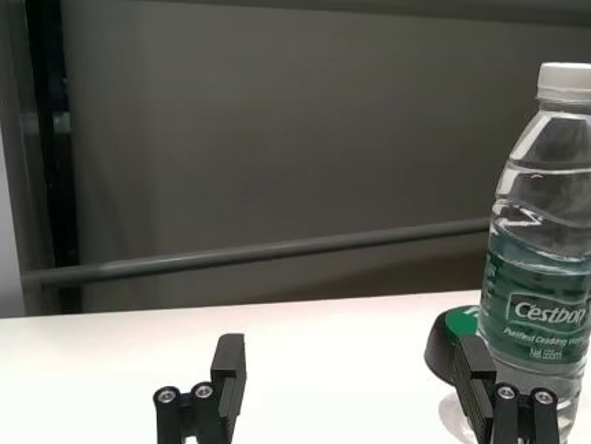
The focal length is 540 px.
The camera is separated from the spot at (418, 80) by 957 millimetres.
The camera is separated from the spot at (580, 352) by 295 millimetres.
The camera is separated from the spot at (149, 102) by 830 millimetres.
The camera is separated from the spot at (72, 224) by 855 millimetres.
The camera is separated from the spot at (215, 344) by 441 millimetres.
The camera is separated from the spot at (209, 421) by 143 millimetres.
